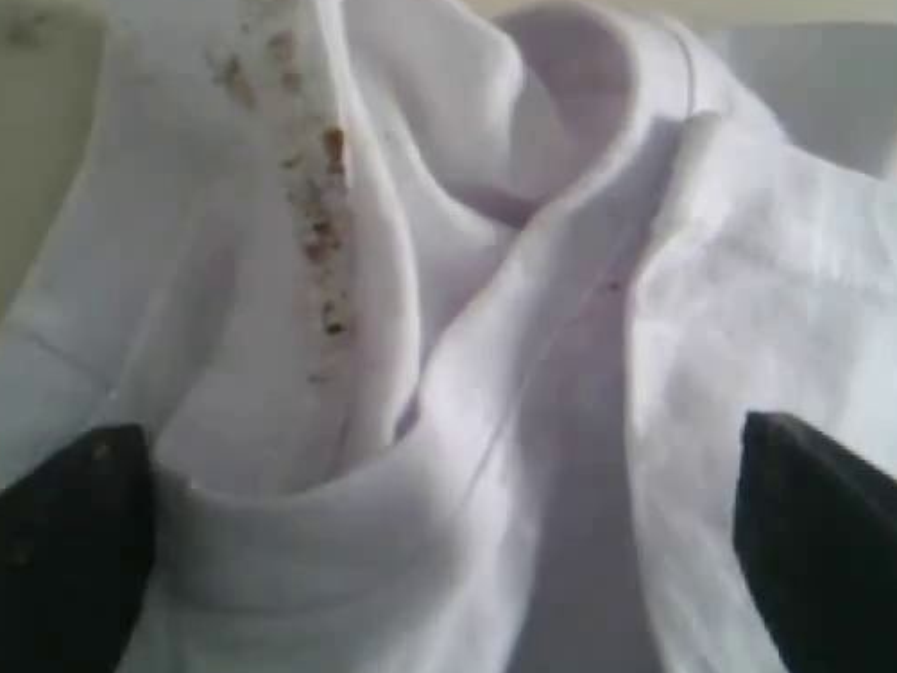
hand move to the collar @ (x=579, y=93): right: 2.3 cm; up: 4.4 cm; forward: 4.8 cm
